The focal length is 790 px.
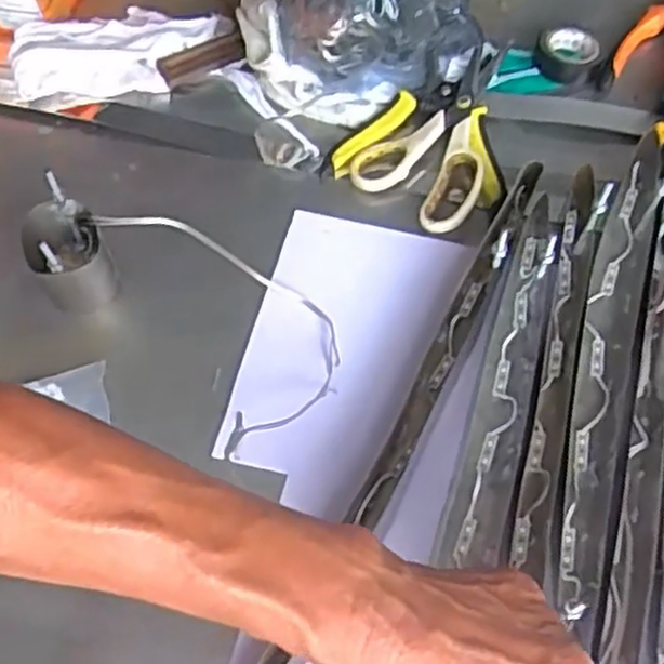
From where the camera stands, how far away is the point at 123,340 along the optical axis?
1.846 ft

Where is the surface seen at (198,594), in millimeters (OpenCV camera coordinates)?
(-47, 92, 274)

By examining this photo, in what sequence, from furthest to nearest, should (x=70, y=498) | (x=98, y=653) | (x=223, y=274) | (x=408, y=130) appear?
(x=408, y=130), (x=223, y=274), (x=98, y=653), (x=70, y=498)

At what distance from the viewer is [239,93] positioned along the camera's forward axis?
2.167 feet

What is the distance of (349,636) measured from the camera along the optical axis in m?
0.280

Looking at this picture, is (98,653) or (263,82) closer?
(98,653)

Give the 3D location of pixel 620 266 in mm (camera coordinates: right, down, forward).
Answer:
(204, -46, 560)

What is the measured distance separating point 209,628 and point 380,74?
0.439 m

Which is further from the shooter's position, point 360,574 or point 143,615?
point 143,615

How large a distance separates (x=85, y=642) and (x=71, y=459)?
259mm

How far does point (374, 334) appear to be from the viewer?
1.781 ft

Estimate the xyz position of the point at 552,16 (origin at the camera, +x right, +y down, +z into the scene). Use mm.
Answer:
(188, -269, 677)

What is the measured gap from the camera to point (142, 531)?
27.1cm

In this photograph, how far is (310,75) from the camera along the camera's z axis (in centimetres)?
61.5

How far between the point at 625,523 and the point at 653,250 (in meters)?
0.192

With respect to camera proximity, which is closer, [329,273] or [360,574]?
[360,574]

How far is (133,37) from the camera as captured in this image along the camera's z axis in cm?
66.5

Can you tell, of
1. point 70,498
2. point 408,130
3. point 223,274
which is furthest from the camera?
point 408,130

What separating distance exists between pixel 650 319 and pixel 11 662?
0.464 meters

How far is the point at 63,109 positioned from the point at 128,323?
8.66 inches

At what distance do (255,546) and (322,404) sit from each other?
0.241 metres

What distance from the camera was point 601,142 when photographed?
1.974ft

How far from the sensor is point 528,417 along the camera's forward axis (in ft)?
1.669
